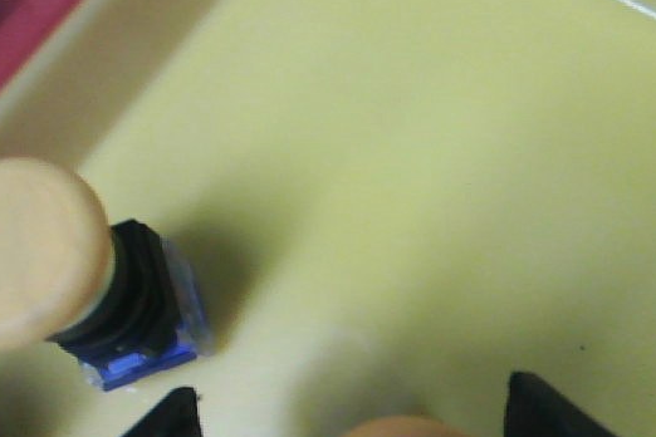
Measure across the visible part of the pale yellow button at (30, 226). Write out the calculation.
Actual size ≈ 3.6 cm
Edges: (30, 158), (30, 343)
Size in the image = 343 - 158 = 185 px
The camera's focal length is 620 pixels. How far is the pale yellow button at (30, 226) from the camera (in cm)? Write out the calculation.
Distance = focal length * actual size / size in the image = 620 * 3.6 / 185 = 12.1 cm
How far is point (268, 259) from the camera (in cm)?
19.2
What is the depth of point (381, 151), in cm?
19.9
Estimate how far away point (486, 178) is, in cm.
19.3
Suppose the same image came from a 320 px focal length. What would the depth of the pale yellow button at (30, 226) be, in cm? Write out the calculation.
Distance = focal length * actual size / size in the image = 320 * 3.6 / 185 = 6.2 cm
